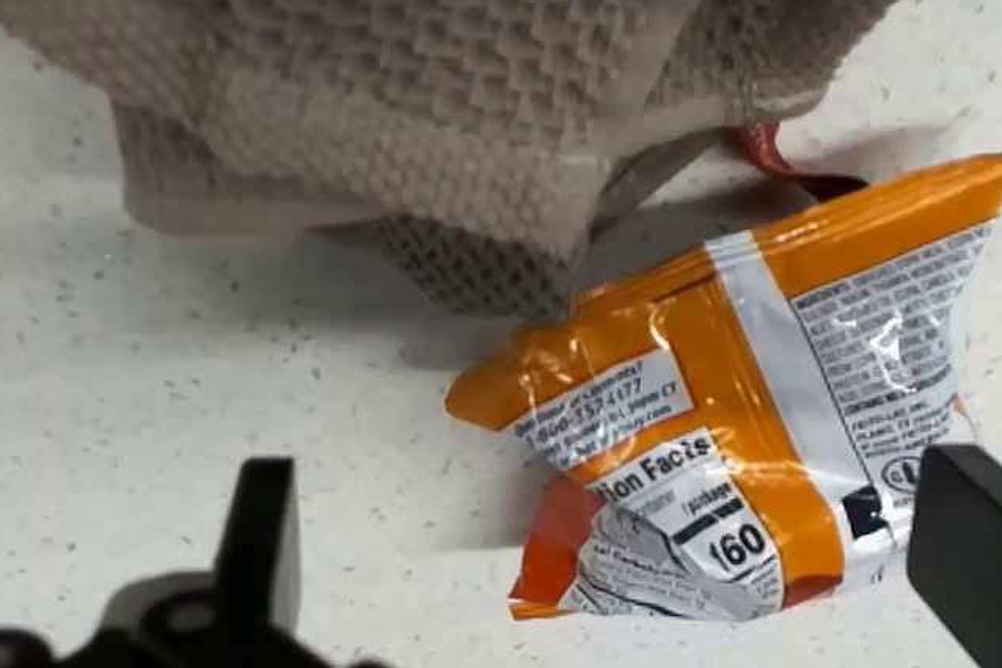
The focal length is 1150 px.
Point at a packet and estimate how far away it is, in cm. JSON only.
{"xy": [743, 428], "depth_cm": 23.1}
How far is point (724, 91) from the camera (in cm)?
18.8
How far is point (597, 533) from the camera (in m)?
0.247
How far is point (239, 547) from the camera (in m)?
0.132
